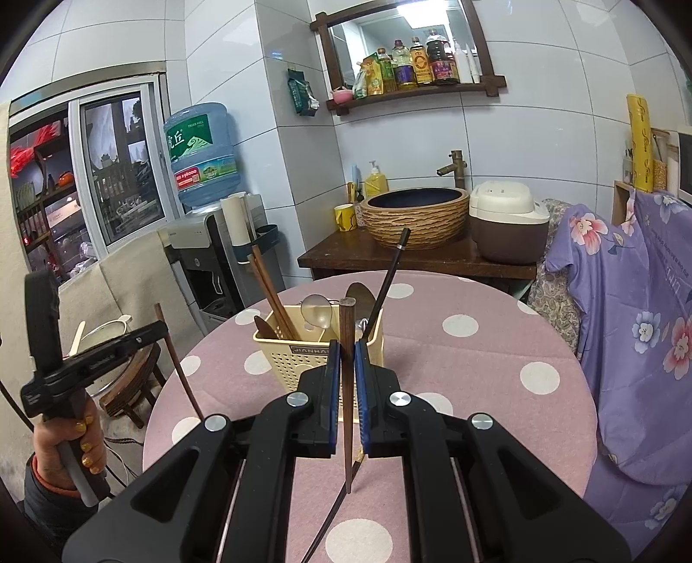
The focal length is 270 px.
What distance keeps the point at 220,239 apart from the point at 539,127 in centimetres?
127.0

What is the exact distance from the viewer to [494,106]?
0.756 metres

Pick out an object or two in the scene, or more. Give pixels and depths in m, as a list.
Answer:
- dark chopstick (390, 277): 0.280 m

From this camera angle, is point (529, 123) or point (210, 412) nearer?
point (210, 412)

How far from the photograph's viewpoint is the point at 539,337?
1.228ft

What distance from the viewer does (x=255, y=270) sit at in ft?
1.073

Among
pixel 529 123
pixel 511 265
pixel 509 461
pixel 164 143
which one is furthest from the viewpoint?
pixel 164 143

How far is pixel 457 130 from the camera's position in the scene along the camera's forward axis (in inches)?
34.62

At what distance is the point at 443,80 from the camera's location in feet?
2.328

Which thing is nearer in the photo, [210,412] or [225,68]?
[210,412]

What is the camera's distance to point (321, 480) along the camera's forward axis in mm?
253

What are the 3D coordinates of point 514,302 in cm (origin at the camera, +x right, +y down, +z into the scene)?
(35.2, 4.7, 47.9)

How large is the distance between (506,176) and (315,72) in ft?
3.082

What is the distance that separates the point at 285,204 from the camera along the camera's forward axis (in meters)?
0.942

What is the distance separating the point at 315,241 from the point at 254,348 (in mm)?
611

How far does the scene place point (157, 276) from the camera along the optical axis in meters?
0.898

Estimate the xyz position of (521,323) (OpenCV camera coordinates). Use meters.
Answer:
(0.330, 0.082, 0.419)

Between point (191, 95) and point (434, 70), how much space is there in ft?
3.532
